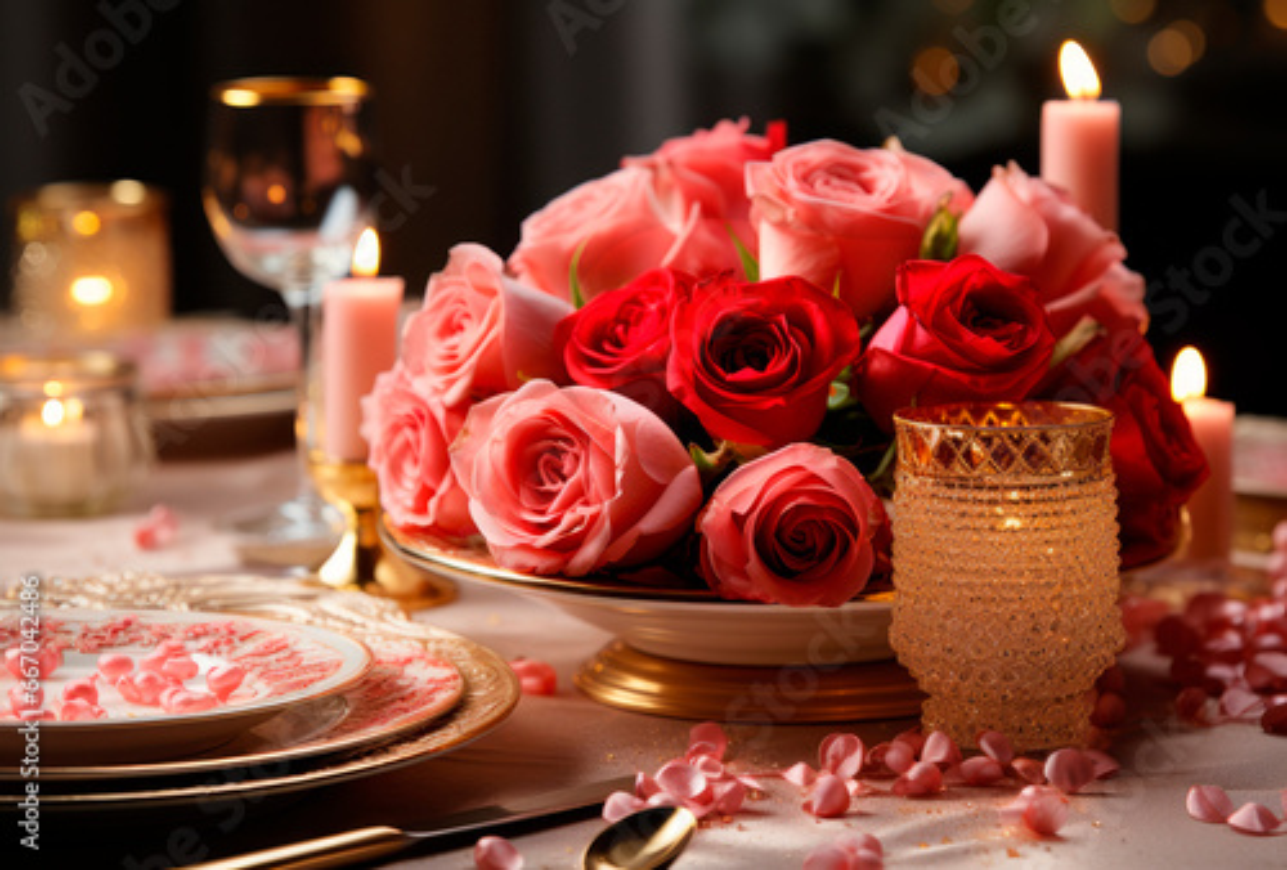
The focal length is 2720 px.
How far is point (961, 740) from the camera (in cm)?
88.6
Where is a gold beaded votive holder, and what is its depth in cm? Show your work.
Location: (1005, 567)
Edge pixels: (999, 405), (1020, 750)
Apparent size = sqrt((1020 - 999)**2 + (750 - 405)**2) = 346 px
Real size ~ 11.1 cm
Depth = focal length * real size / apparent size = 2720 * 11.1 / 346 = 87.3 cm
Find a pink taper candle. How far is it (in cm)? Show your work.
Location: (356, 348)
Edge pixels: (338, 459), (371, 232)
Apparent size = sqrt((371 - 338)**2 + (459 - 232)**2) = 229 px
Real size ~ 9.6 cm
Depth = focal length * real size / apparent size = 2720 * 9.6 / 229 = 114.0 cm
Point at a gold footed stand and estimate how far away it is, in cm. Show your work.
Location: (747, 688)
Edge pixels: (575, 678), (922, 698)
Apparent size = sqrt((922 - 575)**2 + (698 - 678)**2) = 348 px
Real size ~ 12.0 cm
Depth = focal length * real size / apparent size = 2720 * 12.0 / 348 = 93.8 cm
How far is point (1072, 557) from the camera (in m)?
0.873
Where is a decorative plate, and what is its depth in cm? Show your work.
Location: (680, 613)
Edge pixels: (387, 541), (891, 655)
Apparent size = sqrt((891 - 387)**2 + (655 - 541)**2) = 517 px
Real size ~ 17.6 cm
Depth = focal length * real size / apparent size = 2720 * 17.6 / 517 = 92.6 cm
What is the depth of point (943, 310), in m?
0.902
